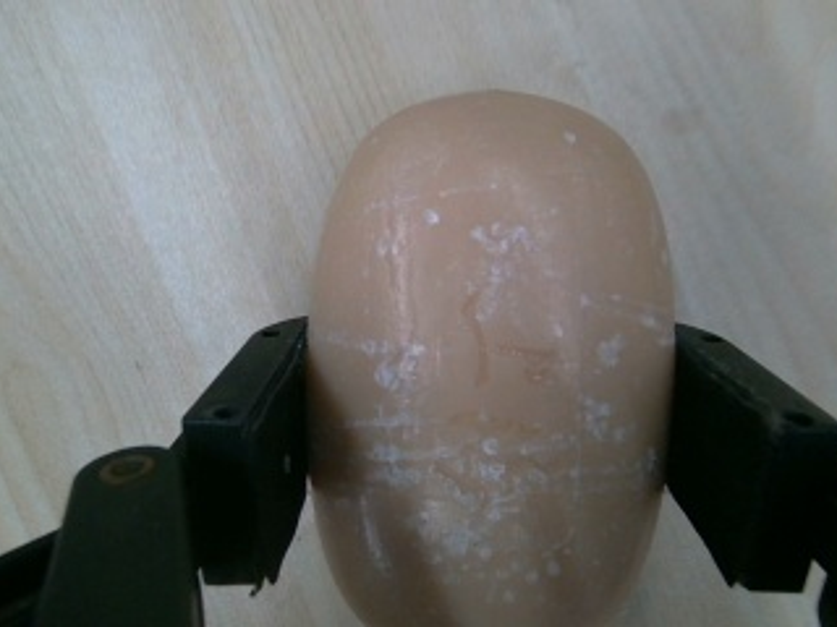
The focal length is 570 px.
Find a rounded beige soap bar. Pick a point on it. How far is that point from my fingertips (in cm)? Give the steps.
Where the fingertips would meet: at (470, 346), depth ≈ 11.2 cm
Rounded beige soap bar: at (490, 359), depth ≈ 7.0 cm
Ahead = object depth - fingertip depth = 7.0 - 11.2 = -4.2 cm
Right of the fingertips ≈ -0.1 cm
Down from the fingertips ≈ -0.1 cm
Straight-line distance = √(ahead² + right² + down²) = √((-4.2)² + (-0.1)² + (-0.1)²) = 4.2 cm
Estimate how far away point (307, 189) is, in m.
0.114
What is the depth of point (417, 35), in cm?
11.3
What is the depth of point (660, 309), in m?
0.079
